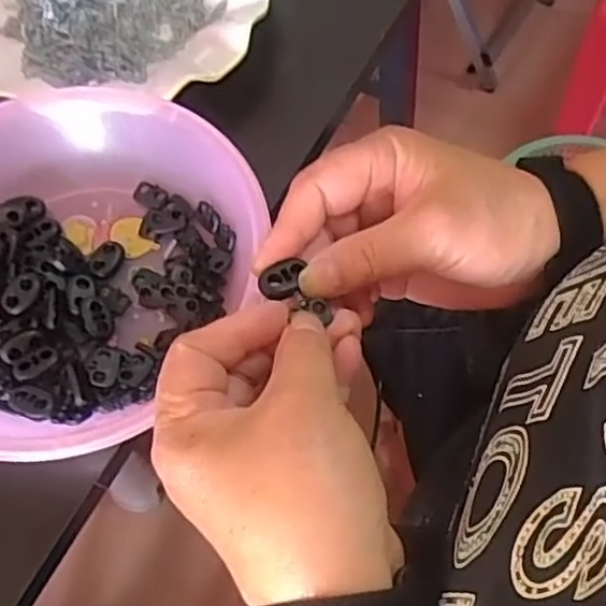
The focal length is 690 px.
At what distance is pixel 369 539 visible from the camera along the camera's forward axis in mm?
207

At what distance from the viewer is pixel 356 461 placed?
0.717ft

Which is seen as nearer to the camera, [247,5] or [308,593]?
[308,593]

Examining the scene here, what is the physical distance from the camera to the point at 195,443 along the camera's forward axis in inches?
9.18

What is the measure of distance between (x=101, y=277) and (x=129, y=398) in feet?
0.235

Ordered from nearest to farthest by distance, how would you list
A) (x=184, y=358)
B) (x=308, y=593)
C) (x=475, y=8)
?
(x=308, y=593) → (x=184, y=358) → (x=475, y=8)

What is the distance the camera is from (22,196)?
0.399m

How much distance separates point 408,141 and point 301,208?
0.053 m

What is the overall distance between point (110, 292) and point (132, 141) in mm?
84

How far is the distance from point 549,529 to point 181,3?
0.391 meters

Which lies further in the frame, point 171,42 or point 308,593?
point 171,42

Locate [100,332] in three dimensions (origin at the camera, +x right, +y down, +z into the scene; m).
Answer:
(-0.097, 0.016, 0.358)

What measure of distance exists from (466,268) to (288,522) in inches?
5.05

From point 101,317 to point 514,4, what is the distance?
127.9 cm

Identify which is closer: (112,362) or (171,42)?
(112,362)

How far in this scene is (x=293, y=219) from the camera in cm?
28.7

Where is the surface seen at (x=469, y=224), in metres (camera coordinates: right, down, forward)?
(0.066, -0.031, 0.271)

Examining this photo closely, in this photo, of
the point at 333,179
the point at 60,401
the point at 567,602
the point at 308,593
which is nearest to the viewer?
the point at 567,602

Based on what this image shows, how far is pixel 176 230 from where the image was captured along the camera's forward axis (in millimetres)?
386

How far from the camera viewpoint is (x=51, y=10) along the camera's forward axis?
1.480 ft

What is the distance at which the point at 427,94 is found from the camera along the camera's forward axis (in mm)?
1313

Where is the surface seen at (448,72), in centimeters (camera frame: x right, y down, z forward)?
(26.8, -41.5, 128.6)

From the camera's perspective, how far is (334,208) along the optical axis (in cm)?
29.5
